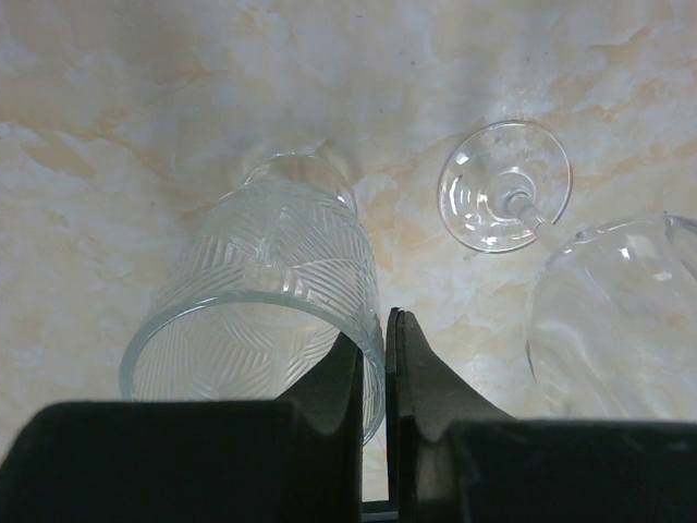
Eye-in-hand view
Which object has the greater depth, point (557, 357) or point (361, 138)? Comparing how far point (557, 357) and point (361, 138) are from the camera, the farther is point (557, 357).
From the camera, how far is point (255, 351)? In this image, the depth of point (255, 351) is roughly 16.4 centimetres.
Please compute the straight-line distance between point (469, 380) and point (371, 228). The vector from point (469, 380) to point (371, 228) has a length of 12.2 centimetres.
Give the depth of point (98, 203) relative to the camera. From the viewpoint of this photo, point (98, 203) is 22.5 centimetres away.
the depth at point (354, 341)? Measured from the camera, point (354, 341) is 11.5 centimetres away.
